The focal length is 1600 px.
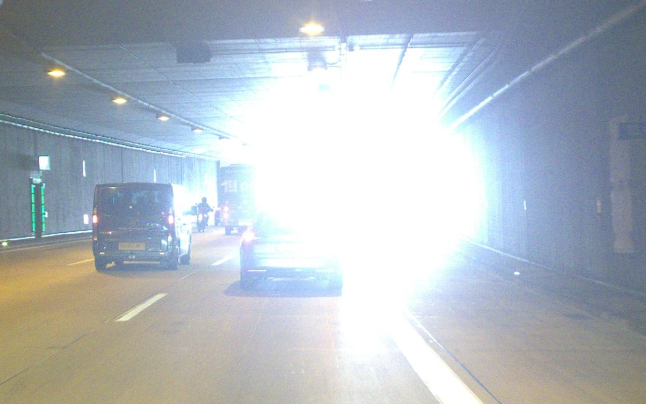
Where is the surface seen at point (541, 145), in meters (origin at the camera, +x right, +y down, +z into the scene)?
(4.86, -1.24, 35.82)

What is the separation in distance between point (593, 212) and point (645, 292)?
193 inches

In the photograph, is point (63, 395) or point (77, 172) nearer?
point (63, 395)

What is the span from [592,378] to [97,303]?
37.0 feet

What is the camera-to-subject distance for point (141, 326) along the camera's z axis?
19.1 m

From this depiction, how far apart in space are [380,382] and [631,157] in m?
12.4

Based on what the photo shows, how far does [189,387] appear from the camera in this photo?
13.0 m

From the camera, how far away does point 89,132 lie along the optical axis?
69448mm

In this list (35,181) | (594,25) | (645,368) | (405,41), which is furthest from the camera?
(35,181)

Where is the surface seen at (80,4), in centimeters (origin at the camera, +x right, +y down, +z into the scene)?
(-483, -390, 3184)

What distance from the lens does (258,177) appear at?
2795 inches

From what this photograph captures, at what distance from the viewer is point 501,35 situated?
116ft

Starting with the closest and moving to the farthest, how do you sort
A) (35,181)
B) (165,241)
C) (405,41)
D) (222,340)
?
(222,340) → (165,241) → (405,41) → (35,181)

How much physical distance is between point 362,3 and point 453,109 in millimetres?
26263

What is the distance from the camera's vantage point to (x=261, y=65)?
43.2 meters

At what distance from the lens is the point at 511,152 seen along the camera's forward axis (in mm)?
42689

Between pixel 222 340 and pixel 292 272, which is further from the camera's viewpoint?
pixel 292 272

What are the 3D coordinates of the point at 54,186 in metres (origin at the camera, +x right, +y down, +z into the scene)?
(-10.45, -0.60, 62.22)

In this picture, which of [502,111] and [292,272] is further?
[502,111]

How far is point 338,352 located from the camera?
16.4 metres

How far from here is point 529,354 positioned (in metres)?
16.2

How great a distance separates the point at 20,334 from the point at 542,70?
1696 cm

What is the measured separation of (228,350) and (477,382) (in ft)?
11.3
